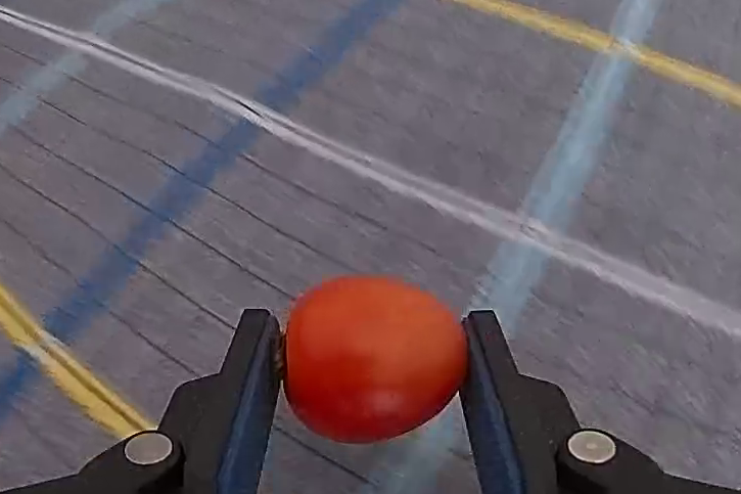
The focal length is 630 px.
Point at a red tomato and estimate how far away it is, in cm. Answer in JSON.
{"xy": [373, 351], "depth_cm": 10.3}
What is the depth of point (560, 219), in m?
0.193
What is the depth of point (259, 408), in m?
0.093
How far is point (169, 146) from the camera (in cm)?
21.9
